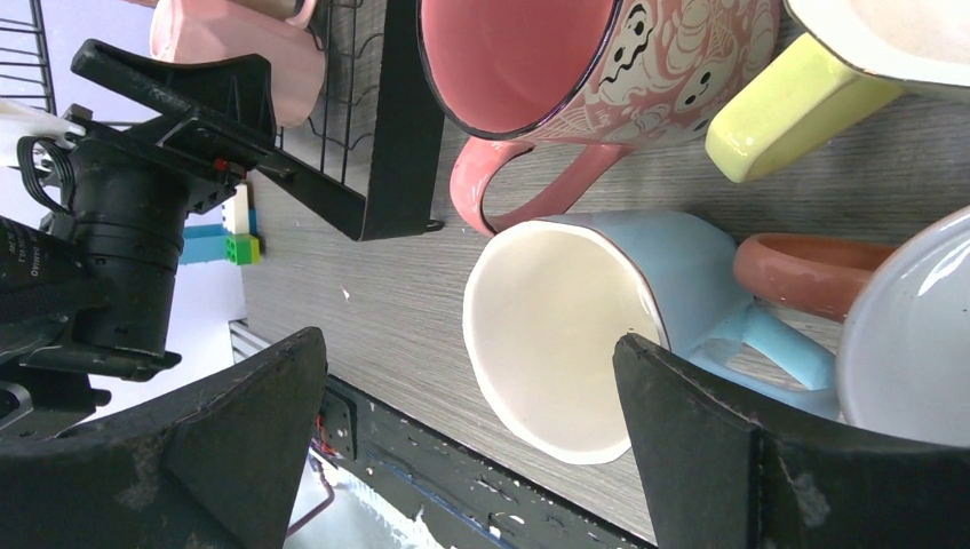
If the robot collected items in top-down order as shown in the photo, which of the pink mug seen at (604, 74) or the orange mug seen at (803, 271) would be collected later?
the orange mug
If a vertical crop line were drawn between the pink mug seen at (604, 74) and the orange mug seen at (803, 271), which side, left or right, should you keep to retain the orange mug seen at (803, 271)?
right
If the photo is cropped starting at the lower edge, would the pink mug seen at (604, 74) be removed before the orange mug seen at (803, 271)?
no
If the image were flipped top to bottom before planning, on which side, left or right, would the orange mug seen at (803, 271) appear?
right
